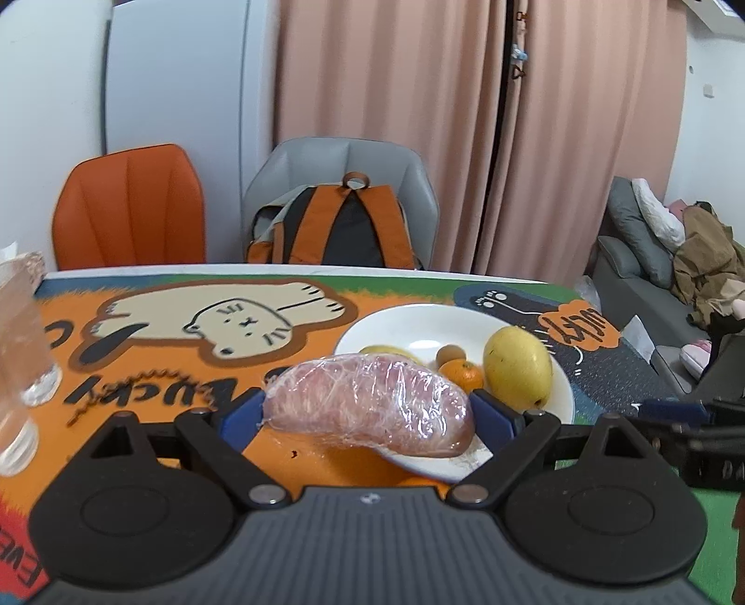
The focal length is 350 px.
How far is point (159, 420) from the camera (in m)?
0.24
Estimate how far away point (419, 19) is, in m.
1.08
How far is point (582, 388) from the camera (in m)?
0.32
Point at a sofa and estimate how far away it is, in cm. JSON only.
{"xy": [652, 261], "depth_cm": 146.2}
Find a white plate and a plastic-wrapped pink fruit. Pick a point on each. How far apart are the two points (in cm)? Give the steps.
White plate: pixel (410, 321), depth ≈ 34.2 cm
Plastic-wrapped pink fruit: pixel (368, 403), depth ≈ 13.4 cm
Offset in the image plane ≈ 4.8 cm
Depth offset = 34.2 - 13.4 = 20.8 cm
Total distance = √(offset in the image plane² + depth offset²) = √(4.8² + 20.8²) = 21.3 cm
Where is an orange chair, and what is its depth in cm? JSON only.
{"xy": [131, 214], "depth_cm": 81.2}
